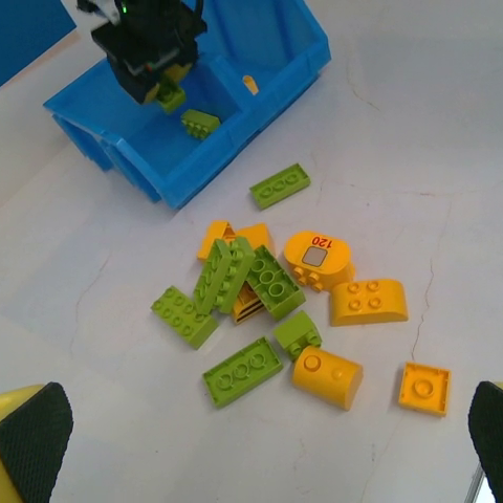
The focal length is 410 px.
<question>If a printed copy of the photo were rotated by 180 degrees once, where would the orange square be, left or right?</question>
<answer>left</answer>
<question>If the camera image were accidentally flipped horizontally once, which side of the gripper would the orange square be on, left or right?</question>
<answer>left</answer>
